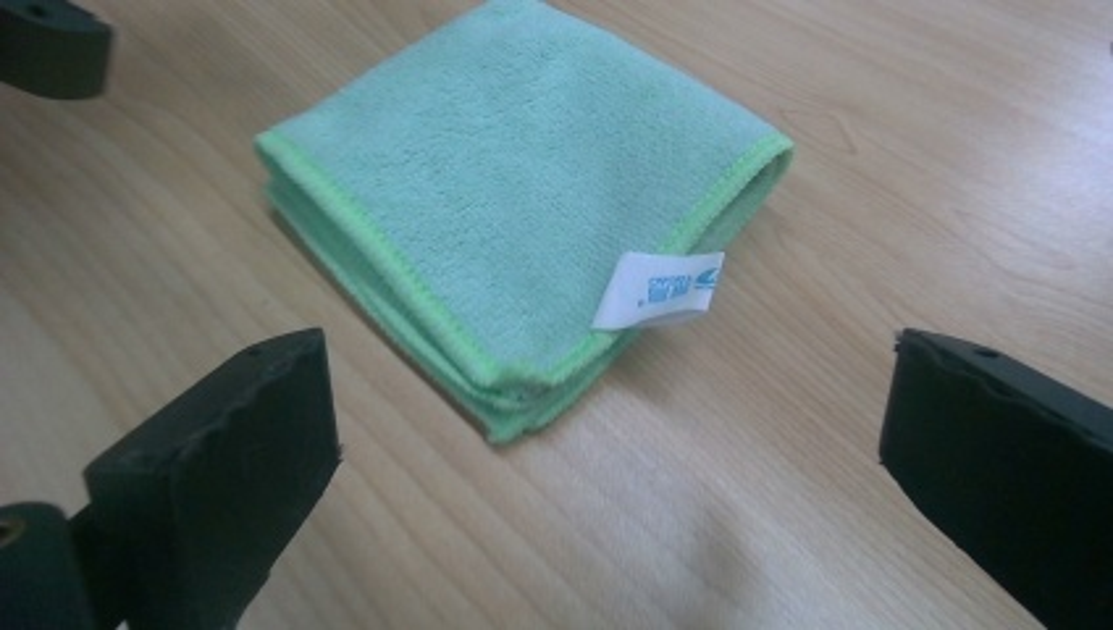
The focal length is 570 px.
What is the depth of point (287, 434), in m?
0.07
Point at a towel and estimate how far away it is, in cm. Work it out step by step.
Position in the image: (523, 153)
Edges: (370, 314), (639, 52)
Span in the image = √((639 - 370)² + (314 - 52)²) = 376 px
Real span ≈ 11.6 cm
Depth = focal length × real span / span in the image = 570 × 11.6 / 376 = 17.6 cm
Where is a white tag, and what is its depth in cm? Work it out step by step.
Position in the image: (660, 295)
Edges: (607, 291), (712, 291)
Span in the image = 712 - 607 = 105 px
Real span ≈ 2.6 cm
Depth = focal length × real span / span in the image = 570 × 2.6 / 105 = 14.1 cm
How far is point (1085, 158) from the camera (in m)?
0.20
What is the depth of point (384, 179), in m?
0.16
